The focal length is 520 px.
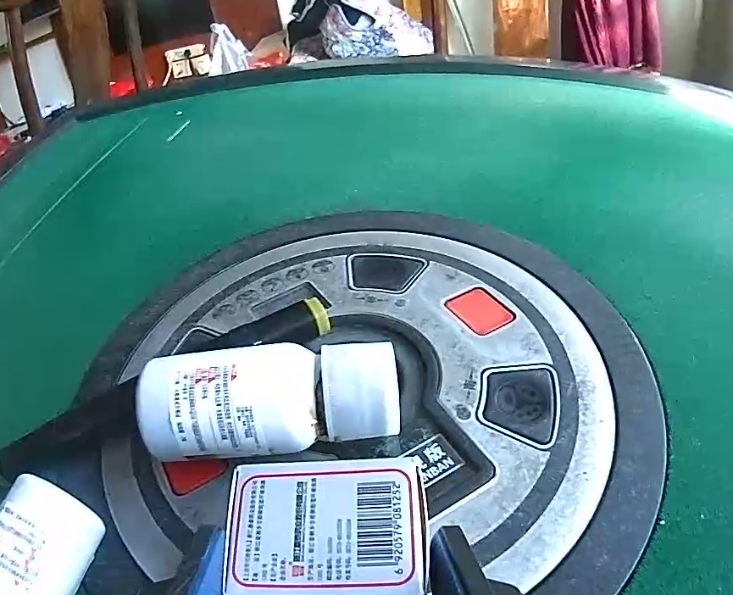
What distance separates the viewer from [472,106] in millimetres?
396

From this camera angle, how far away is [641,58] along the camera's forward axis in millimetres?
906

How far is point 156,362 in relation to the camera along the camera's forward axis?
0.482 feet

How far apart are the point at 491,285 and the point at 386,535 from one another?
0.15 meters

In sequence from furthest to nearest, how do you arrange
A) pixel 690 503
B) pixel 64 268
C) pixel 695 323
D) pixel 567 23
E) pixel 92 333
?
1. pixel 567 23
2. pixel 64 268
3. pixel 92 333
4. pixel 695 323
5. pixel 690 503

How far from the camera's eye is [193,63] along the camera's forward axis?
2.02 meters

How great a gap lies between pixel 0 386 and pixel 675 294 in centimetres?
32.1

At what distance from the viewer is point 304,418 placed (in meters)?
0.14

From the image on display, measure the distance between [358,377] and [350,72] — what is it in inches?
17.20

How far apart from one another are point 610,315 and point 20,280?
0.33m

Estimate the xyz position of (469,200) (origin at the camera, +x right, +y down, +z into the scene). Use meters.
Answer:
(0.055, -0.054, 0.278)

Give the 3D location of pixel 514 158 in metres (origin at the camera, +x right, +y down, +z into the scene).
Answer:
(0.094, -0.091, 0.317)

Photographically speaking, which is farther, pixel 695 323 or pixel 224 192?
pixel 224 192

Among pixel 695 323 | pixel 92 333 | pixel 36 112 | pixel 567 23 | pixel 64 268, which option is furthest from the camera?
pixel 567 23

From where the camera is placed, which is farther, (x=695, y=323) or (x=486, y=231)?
(x=486, y=231)

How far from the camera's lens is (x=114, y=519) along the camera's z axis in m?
0.15

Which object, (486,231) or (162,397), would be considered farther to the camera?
(486,231)

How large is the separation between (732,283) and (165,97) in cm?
54.8

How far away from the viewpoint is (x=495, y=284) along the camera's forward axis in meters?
0.22

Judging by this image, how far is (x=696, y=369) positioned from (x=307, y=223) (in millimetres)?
198

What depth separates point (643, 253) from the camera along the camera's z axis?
23.3 centimetres

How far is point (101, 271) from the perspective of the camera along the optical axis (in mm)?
267

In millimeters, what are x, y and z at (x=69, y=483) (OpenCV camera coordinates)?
(-109, 64, 159)
